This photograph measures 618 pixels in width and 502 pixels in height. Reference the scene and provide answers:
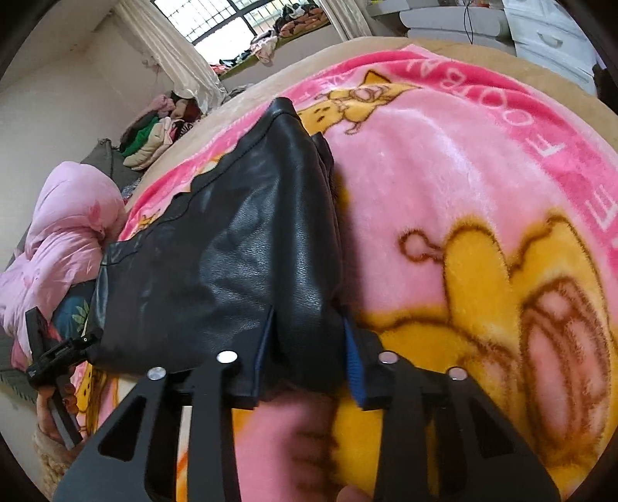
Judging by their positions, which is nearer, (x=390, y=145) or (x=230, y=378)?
(x=230, y=378)

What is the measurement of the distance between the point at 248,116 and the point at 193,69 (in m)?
2.182

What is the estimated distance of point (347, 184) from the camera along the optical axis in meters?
0.194

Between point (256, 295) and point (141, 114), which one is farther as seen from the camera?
point (141, 114)

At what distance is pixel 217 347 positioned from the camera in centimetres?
12.8

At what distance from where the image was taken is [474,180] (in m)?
0.124

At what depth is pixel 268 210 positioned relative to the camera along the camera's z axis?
15.1cm

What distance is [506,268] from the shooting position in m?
0.089

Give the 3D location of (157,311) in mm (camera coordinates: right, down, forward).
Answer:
(-130, 50, 172)

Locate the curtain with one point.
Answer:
(174, 53)

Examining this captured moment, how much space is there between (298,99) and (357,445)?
56.2cm

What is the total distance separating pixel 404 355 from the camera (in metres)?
0.103

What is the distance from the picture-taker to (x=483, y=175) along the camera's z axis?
0.123 m

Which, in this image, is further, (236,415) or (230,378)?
(236,415)

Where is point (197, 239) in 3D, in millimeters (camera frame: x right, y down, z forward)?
(-97, -12, 193)

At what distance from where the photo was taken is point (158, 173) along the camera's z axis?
1.026m

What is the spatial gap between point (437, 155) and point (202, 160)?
1.868ft

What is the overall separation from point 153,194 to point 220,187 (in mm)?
635
